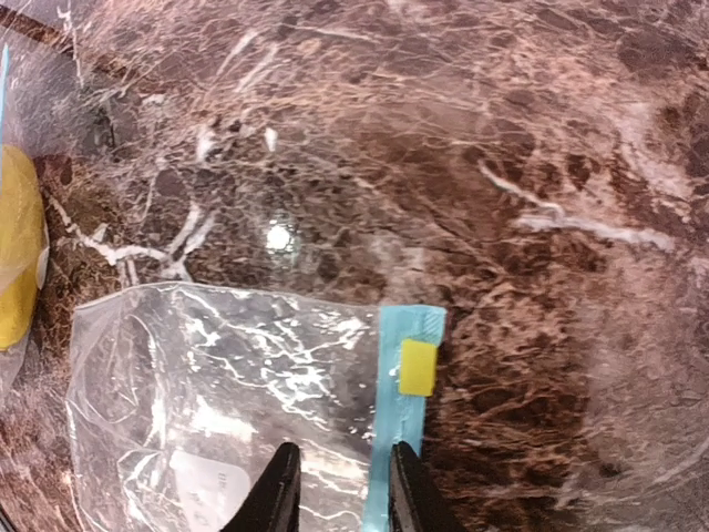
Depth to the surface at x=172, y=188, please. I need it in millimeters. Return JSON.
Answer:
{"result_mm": 138}
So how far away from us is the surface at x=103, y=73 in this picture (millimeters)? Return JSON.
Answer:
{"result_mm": 169}
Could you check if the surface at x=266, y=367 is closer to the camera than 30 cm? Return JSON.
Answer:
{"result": true}
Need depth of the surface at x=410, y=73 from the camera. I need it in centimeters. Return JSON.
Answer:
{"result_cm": 10.5}
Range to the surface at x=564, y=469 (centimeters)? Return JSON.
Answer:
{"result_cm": 8.4}
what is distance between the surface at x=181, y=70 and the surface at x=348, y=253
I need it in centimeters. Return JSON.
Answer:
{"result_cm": 11.5}
